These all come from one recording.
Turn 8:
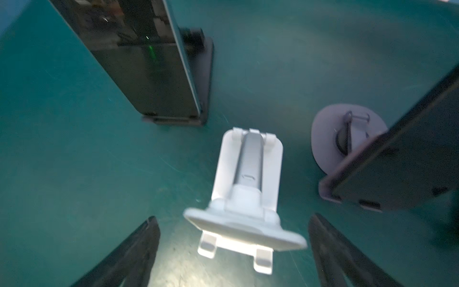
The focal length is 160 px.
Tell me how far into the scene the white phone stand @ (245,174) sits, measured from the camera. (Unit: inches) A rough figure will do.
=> It's about 5 inches away.
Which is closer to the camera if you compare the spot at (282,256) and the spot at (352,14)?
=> The spot at (282,256) sits closer.
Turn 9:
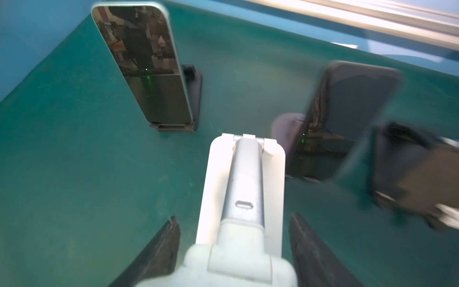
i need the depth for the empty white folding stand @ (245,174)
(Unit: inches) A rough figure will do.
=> The camera is 3 inches from the empty white folding stand @ (245,174).
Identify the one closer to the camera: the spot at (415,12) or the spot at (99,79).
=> The spot at (415,12) is nearer the lens.
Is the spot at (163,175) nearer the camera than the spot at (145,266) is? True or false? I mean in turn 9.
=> False
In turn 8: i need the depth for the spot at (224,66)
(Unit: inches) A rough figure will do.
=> I'd estimate 8 inches.
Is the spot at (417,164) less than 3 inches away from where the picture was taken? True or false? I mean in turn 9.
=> False
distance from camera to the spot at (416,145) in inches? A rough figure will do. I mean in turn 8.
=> It's about 4 inches away.
